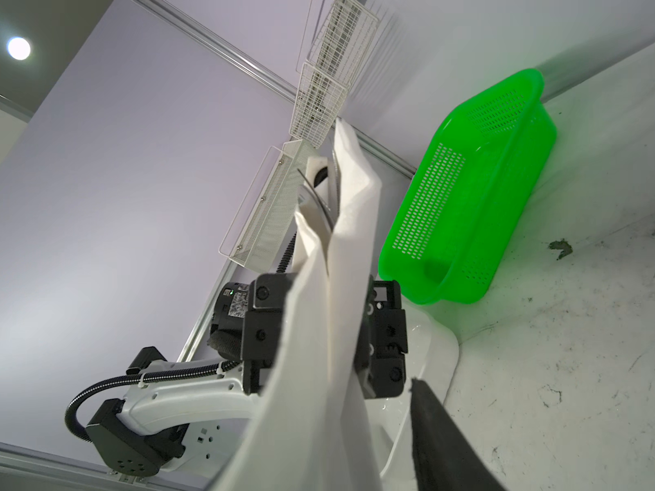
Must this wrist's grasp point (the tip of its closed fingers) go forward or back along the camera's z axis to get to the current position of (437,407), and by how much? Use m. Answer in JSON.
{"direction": "back", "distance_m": 0.019}

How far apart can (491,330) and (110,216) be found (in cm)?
85.6

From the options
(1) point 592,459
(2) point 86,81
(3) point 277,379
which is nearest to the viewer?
(3) point 277,379

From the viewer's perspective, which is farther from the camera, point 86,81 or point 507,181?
point 86,81

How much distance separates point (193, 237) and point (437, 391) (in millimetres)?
663

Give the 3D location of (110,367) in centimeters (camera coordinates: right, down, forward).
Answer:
(-51.1, 26.9, 70.3)

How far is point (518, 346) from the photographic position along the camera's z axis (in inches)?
13.18

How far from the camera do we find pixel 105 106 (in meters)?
0.729

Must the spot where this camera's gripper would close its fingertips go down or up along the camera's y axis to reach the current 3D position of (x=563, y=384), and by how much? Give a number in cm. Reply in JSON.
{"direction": "down", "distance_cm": 9.0}

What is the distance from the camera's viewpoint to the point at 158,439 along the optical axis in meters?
0.366

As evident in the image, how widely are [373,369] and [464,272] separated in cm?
27.1

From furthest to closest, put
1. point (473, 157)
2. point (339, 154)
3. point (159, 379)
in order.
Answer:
point (473, 157)
point (159, 379)
point (339, 154)

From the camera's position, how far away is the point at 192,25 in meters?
0.763

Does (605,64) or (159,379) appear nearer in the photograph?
(159,379)

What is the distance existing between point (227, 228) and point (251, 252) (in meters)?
0.183

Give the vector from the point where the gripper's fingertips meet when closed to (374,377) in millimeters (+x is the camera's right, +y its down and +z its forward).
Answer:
(23, 28, 76)

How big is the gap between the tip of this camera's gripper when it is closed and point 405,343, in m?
0.097

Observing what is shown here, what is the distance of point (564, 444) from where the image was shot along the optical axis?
0.839 feet

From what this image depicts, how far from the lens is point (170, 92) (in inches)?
30.05

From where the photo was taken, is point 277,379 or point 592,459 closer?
point 277,379

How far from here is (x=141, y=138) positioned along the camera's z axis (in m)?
0.742

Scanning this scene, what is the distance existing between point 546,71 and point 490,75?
0.091m

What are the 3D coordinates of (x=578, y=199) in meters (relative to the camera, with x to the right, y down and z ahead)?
(0.330, -0.057, 0.334)

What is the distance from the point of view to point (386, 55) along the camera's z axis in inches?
22.70

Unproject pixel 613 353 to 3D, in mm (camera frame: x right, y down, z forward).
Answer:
(275, 97, 246)

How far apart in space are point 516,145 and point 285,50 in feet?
1.985

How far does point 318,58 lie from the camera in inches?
23.83
